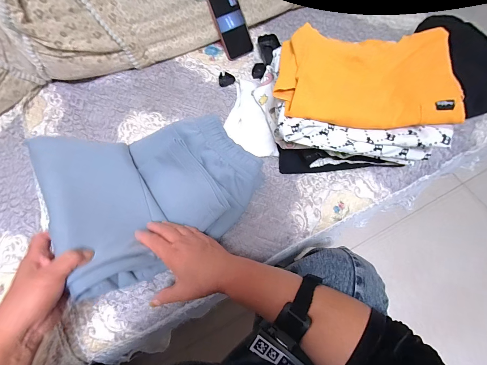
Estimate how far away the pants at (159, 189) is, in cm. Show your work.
Edge pixels: (49, 220), (261, 168)
True size ≈ 38.1 cm
Apparent size = sqrt((261 - 49)^2 + (220 - 168)^2) = 218 px
Focal length ≈ 240 px
Depth = focal length * true size / apparent size = 240 * 38.1 / 218 = 41.9 cm
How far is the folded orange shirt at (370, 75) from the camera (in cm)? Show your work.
Edge pixels: (273, 91), (464, 96)
True size ≈ 32.2 cm
Apparent size = sqrt((464 - 273)^2 + (96 - 91)^2) = 191 px
Depth = focal length * true size / apparent size = 240 * 32.2 / 191 = 40.5 cm
